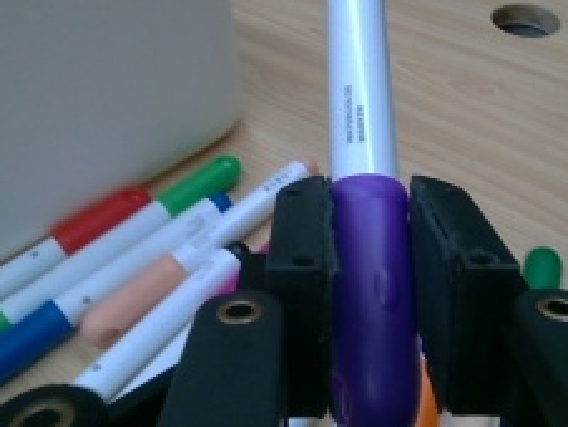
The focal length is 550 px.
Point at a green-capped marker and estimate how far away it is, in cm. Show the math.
Location: (212, 179)
Endpoints: (165, 208), (238, 164)
Size in pixels = sqrt((238 - 165)^2 + (208 - 164)^2) = 85 px
Physical size: about 4.3 cm
Distance = focal length * physical size / size in pixels = 550 * 4.3 / 85 = 27.8 cm
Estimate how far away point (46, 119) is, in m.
0.220
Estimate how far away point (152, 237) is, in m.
0.248
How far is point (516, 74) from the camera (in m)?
0.353
